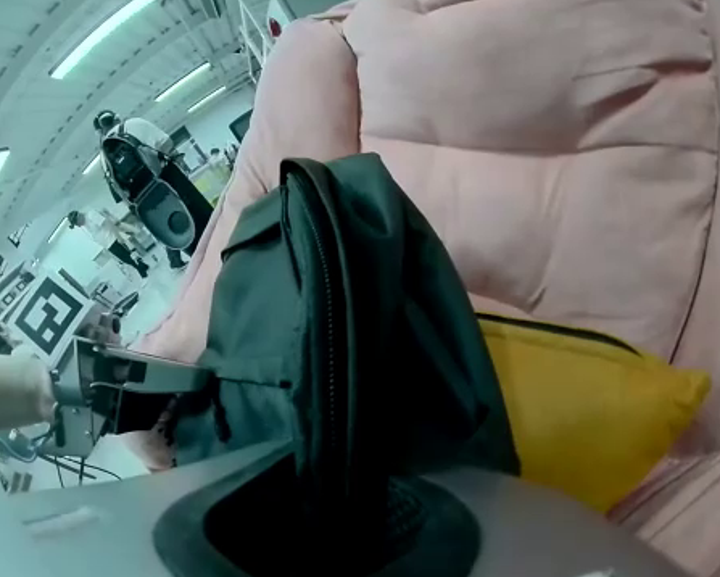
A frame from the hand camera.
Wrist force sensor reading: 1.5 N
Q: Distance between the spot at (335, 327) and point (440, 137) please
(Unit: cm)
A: approx. 24.0cm
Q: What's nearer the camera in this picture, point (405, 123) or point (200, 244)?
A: point (405, 123)
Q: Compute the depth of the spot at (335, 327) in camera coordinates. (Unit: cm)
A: approx. 9.0cm
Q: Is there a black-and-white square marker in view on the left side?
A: Yes, a black-and-white square marker is visible on the left.
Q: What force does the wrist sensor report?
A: The wrist sensor reports a force of 1.5 N.
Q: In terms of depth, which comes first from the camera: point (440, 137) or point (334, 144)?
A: point (440, 137)
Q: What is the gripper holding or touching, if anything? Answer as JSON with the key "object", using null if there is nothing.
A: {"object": "dark bag"}
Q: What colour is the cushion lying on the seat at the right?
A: The cushion is yellow.
